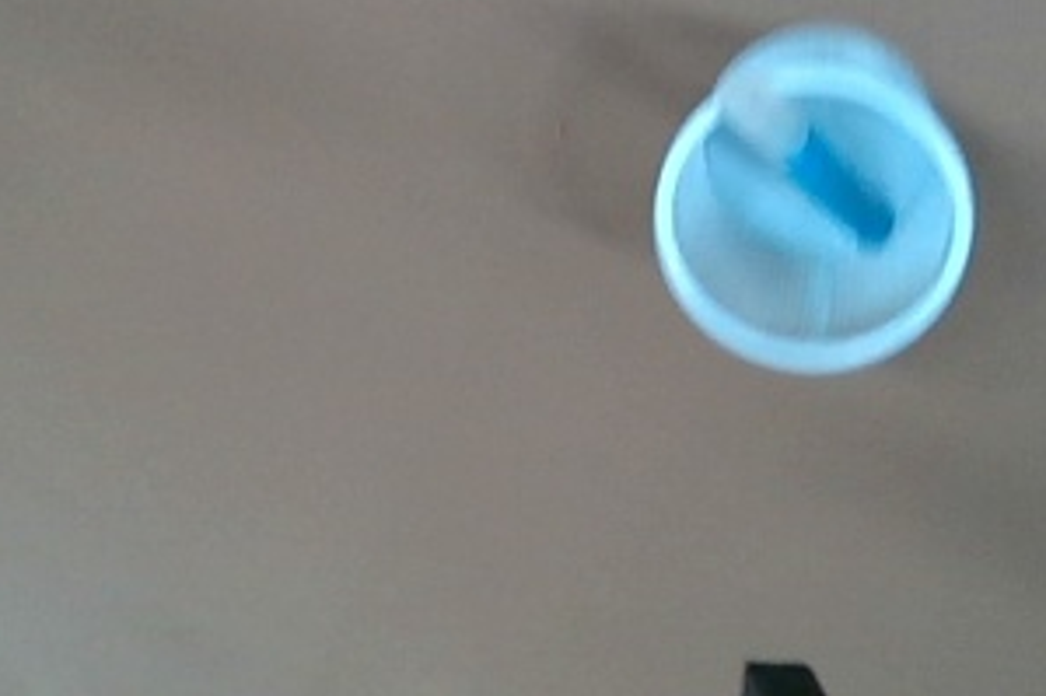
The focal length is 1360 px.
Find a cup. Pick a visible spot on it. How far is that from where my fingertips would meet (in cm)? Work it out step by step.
Where the fingertips would meet: at (356, 694), depth ≈ 16.4 cm
Cup: at (816, 246), depth ≈ 48.2 cm
Forward = object depth - fingertip depth = 48.2 - 16.4 = 31.8 cm
Right of the fingertips ≈ 14.3 cm
Down from the fingertips ≈ -4.4 cm
Distance = sqrt(forward^2 + right^2 + down^2) = sqrt(31.8^2 + 14.3^2 + (-4.4)^2) = 35.1 cm
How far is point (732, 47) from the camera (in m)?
0.48
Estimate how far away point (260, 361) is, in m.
0.57
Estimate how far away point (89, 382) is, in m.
0.60
